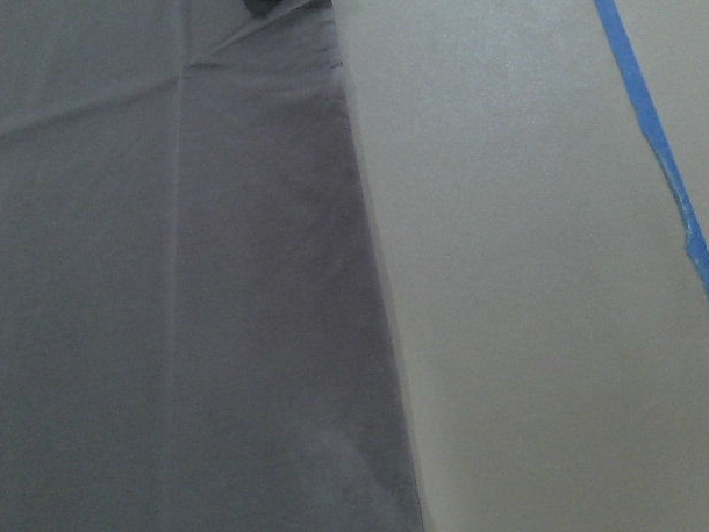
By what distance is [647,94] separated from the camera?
27.7 centimetres

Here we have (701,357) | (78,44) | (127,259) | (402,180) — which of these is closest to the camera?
(701,357)

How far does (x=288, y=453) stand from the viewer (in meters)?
0.28

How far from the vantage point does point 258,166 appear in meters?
0.33

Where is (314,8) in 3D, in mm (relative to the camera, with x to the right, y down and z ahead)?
(-26, -165, 343)

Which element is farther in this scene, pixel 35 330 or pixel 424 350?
pixel 35 330

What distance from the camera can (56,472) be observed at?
0.31 metres

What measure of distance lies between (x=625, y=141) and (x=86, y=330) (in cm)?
32.4

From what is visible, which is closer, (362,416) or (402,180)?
(362,416)

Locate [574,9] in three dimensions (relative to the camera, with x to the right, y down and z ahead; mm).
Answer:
(123, -143, 298)

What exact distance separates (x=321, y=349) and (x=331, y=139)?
123 mm

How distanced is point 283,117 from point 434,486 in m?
0.23

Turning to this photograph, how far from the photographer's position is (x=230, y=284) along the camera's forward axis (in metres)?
0.31

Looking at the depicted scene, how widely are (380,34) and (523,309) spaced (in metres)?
0.19

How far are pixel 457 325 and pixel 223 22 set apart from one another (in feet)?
0.83

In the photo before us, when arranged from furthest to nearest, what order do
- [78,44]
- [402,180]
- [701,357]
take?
[78,44]
[402,180]
[701,357]

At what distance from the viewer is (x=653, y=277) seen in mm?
256

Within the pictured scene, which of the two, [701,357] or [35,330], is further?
[35,330]

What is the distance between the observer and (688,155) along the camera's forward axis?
0.26m

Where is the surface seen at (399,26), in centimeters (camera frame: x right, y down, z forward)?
(2.7, -14.6, 32.5)

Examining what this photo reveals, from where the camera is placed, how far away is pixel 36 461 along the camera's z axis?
31.7cm

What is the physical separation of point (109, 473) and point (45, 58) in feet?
0.97

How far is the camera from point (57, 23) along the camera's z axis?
0.40 meters
